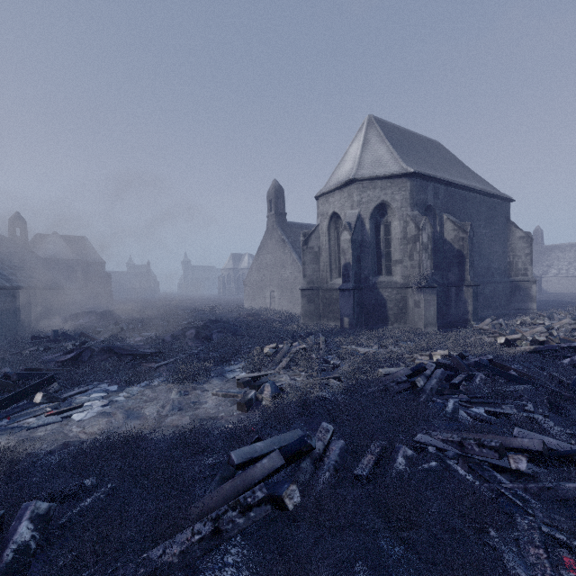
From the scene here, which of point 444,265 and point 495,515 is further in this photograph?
point 444,265

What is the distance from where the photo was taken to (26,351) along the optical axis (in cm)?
991

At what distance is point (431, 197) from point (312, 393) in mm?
12688

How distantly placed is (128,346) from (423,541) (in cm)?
1132

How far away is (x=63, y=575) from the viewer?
2.34 meters

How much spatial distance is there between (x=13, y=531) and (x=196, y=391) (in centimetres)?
418

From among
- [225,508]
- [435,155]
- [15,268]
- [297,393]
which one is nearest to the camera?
[225,508]

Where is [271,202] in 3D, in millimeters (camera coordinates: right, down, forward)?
(-1689, -8629, 29219)

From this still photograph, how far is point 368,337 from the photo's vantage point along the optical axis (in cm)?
1219

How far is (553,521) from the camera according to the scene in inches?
104

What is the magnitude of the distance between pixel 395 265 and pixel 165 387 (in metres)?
11.4

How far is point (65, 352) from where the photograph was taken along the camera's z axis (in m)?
9.55

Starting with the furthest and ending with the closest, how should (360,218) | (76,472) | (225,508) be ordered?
(360,218)
(76,472)
(225,508)

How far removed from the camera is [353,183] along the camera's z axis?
14172mm

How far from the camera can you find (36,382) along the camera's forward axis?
259 inches

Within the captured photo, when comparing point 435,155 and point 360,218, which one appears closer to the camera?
point 360,218

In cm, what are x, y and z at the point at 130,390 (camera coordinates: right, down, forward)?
(-384, 250, 705)

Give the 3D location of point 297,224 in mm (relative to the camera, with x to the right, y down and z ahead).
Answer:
(984, -6609, 30000)

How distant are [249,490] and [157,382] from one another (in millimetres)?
5680

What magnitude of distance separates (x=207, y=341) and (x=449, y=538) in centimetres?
1140

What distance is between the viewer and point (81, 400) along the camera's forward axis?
644 centimetres

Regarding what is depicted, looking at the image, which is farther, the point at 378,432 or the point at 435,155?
the point at 435,155

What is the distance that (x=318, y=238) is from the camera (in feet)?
53.5
